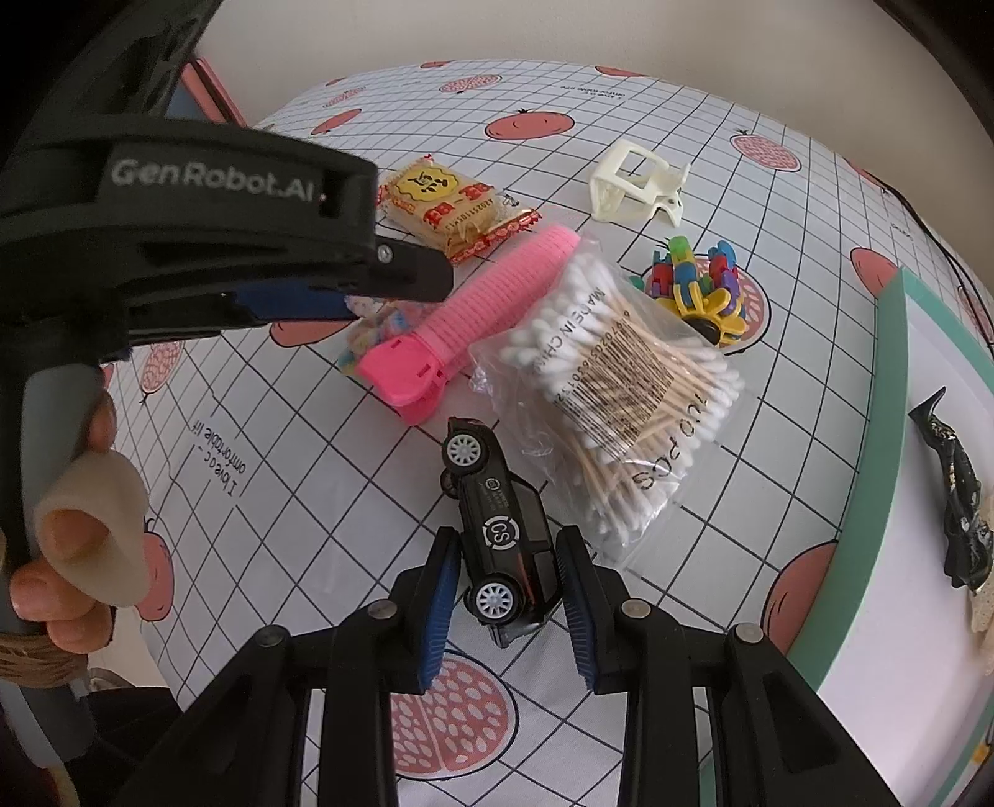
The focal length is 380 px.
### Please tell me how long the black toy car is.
2.6 in.

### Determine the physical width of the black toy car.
1.0 in.

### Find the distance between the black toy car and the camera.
3.8 in.

